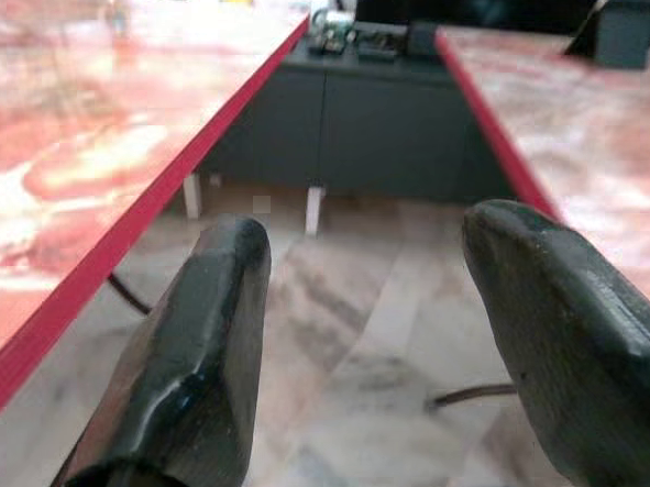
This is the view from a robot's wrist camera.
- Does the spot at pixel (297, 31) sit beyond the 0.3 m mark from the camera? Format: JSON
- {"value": true}
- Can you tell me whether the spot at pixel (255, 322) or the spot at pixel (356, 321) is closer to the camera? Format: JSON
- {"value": "spot at pixel (255, 322)"}
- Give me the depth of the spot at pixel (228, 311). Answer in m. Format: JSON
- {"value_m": 0.062}
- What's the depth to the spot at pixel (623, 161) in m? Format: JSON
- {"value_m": 0.292}
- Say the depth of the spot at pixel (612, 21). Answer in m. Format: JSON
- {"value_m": 0.532}
